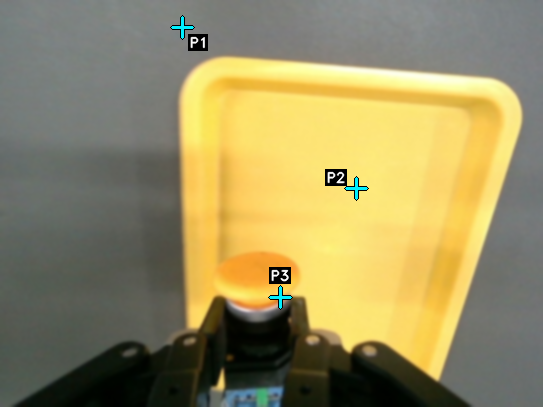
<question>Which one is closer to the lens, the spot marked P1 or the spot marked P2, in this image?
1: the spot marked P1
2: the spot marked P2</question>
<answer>1</answer>
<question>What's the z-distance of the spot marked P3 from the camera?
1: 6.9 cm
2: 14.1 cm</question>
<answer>2</answer>
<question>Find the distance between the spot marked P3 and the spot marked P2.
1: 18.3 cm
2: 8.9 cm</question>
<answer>1</answer>
